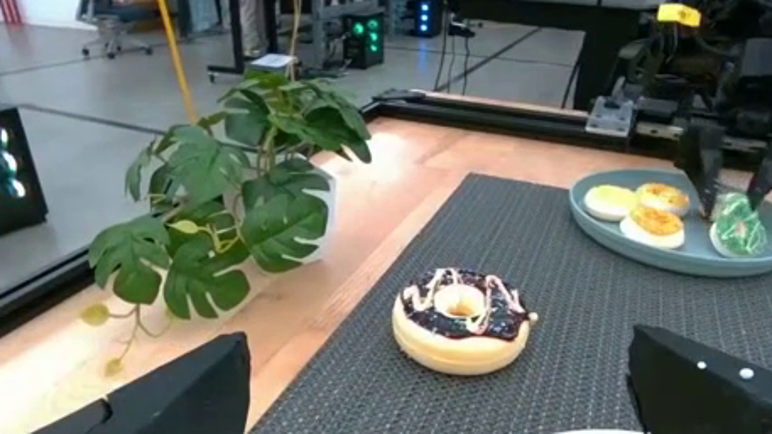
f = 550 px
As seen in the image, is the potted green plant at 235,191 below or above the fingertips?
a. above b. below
a.
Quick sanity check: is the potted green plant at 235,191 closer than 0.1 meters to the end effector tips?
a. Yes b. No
b.
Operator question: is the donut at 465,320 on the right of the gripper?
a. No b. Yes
b.
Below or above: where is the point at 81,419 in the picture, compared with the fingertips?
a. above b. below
b.
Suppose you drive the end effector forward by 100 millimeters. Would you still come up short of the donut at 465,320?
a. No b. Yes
b.
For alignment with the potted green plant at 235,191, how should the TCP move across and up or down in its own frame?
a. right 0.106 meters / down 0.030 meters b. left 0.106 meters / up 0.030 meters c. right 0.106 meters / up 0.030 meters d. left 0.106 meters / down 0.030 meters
d.
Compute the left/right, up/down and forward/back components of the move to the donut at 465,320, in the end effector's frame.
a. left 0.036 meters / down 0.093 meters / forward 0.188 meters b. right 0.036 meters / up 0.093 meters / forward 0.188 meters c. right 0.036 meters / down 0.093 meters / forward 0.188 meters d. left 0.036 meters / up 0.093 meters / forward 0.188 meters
c.
